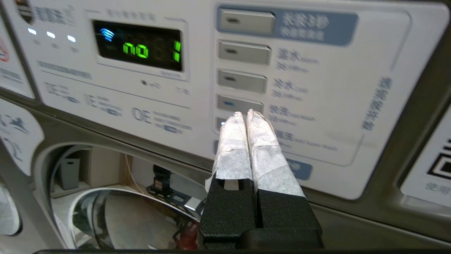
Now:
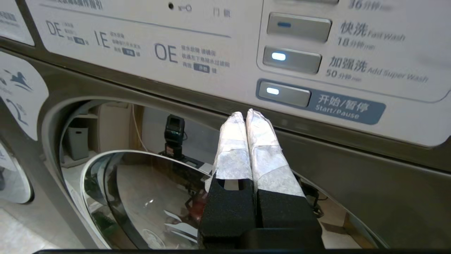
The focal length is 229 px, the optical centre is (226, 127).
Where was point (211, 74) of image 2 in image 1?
[178, 134]
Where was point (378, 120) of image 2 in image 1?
[309, 177]
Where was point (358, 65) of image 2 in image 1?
[287, 135]
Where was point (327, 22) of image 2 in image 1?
[260, 104]
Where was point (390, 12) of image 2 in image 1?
[301, 101]
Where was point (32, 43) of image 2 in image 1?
[33, 97]
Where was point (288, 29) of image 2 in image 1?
[232, 106]
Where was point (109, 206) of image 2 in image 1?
[97, 239]
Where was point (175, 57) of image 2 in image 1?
[149, 119]
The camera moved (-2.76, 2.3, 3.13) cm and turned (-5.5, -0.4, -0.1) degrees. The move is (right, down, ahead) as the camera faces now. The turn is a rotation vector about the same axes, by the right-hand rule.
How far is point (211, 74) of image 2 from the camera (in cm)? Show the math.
Same point in image 1: (178, 134)
Lens distortion: small
Without the rotation = (178, 134) rotated by (5.5, 0.4, 0.1) degrees = (180, 112)
Parallax in y = 112 - 74 = 38 px
Pixels from centre = 112 - 127 = -15 px
Depth = (focal length · move down - pixels from centre · move ahead) / parallax = (229 · 2.3 - (-15) · 3.13) / 38 = (526.7 - (-46.95)) / 38 = 573.65 / 38 = 15.1 cm
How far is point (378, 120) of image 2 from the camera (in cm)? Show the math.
Same point in image 1: (309, 177)
Lens distortion: small
Without the rotation = (309, 177) rotated by (5.5, 0.4, 0.1) degrees = (309, 155)
Parallax in x = 309 - 378 = -69 px
Pixels from centre = 309 - 226 = 83 px
Depth = (focal length · move right - pixels from centre · move ahead) / parallax = (229 · (-2.76) - 83 · 3.13) / (-69) = (-632.04 - 259.79) / (-69) = -891.83 / (-69) = 12.9 cm
